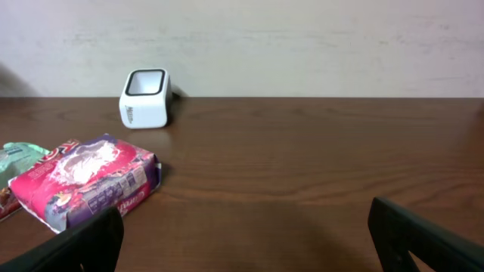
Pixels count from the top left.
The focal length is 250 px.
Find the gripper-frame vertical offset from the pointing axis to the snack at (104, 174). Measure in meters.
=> 0.089m down
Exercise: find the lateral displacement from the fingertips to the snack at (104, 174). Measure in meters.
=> 0.158m left
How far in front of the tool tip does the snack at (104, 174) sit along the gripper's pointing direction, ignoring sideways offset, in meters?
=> 0.165m
